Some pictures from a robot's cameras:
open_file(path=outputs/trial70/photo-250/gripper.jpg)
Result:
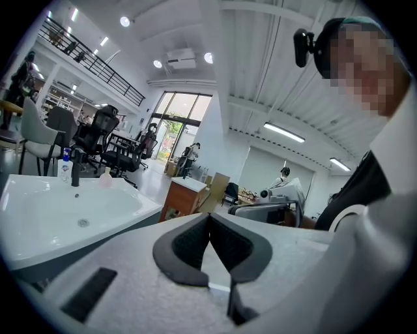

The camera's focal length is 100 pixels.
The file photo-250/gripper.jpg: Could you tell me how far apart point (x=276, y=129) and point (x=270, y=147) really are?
Roughly 1.95 m in a straight line.
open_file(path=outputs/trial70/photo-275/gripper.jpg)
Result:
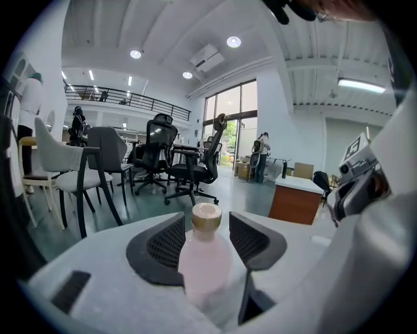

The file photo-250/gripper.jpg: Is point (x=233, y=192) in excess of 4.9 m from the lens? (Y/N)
N
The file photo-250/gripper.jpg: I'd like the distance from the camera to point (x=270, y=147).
3.79 m.
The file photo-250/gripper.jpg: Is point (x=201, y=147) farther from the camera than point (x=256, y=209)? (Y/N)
Y
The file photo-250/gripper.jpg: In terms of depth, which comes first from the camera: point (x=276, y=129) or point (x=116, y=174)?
Point (x=116, y=174) is the nearer one.
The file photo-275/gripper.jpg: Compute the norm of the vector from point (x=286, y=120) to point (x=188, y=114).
They're about 5.97 m apart.
